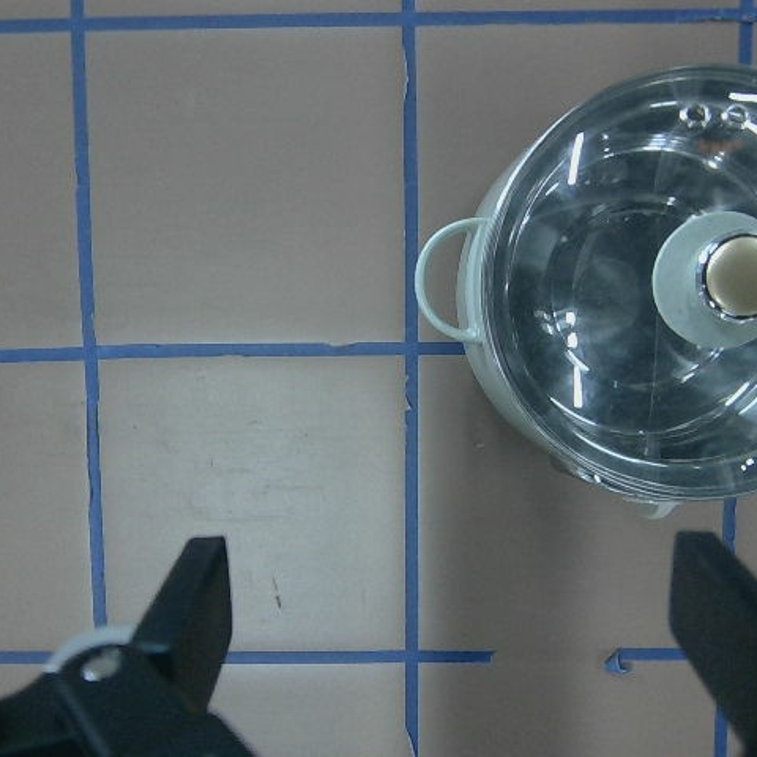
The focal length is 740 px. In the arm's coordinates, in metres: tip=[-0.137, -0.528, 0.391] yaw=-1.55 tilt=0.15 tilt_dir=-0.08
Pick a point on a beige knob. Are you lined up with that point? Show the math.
Beige knob: pixel (746, 268)
Where the gripper would land: (416, 401)
Gap right in the image: about 0.150 m
Gap up in the image: about 0.077 m
Image right, in the arm's axes = (cos(yaw), sin(yaw)) = (cos(-1.55), sin(-1.55)) = (0.021, -1.000)
Image up, in the arm's axes = (-sin(yaw), cos(yaw)) = (1.000, 0.021)
Move = gap right * image right + gap up * image up = 0.150 * (0.021, -1.000) + 0.077 * (1.000, 0.021) = (0.080, -0.148) m
Goal = tip + move = (-0.137, -0.528) + (0.080, -0.148) = (-0.057, -0.676) m
Length of the move = sqrt(0.080^2 + (-0.148)^2) = 0.168 m
Lined up (within 0.02 m)? 0.168 >= 0.02, so no
